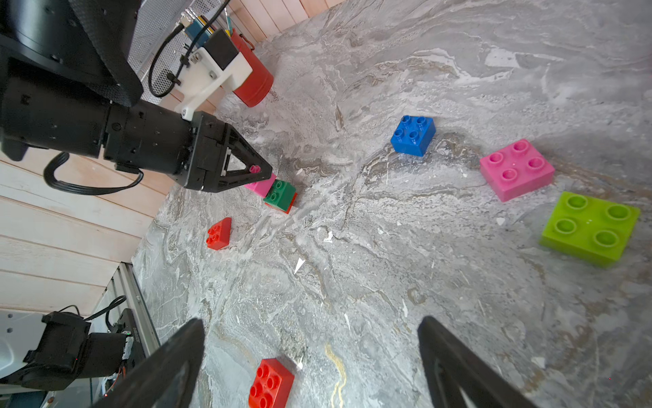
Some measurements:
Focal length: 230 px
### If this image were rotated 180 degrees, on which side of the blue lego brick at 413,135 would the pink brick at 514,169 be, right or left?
Left

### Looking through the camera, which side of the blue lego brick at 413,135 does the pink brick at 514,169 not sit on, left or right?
Left

